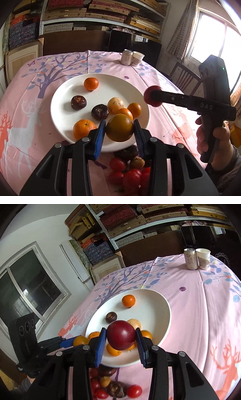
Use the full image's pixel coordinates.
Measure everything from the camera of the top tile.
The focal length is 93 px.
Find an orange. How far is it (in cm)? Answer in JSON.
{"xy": [119, 128], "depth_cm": 10.6}
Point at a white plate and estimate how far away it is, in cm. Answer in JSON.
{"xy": [63, 96], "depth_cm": 22.2}
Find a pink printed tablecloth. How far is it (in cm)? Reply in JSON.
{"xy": [63, 63], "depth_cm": 40.3}
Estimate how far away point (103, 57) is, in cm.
55.0
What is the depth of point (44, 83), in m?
0.263
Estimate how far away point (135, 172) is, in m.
0.113
